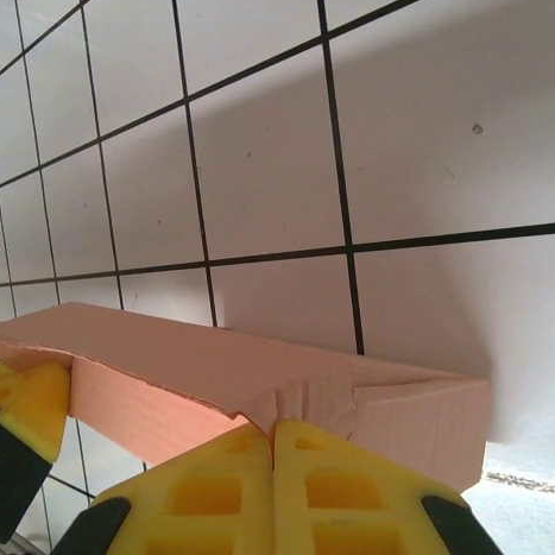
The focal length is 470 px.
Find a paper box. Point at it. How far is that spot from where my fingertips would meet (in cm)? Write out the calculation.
Where the fingertips would meet: at (272, 447), depth ≈ 9.3 cm
Paper box: at (213, 389), depth ≈ 10.0 cm
Forward = object depth - fingertip depth = 10.0 - 9.3 = 0.7 cm
Right of the fingertips ≈ -1.2 cm
Down from the fingertips ≈ -1.0 cm
Total distance = sqrt(forward^2 + right^2 + down^2) = sqrt(0.7^2 + (-1.2)^2 + (-1.0)^2) = 1.7 cm
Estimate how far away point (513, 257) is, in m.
0.179
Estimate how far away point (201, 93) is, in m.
0.275
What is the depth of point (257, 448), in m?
0.078
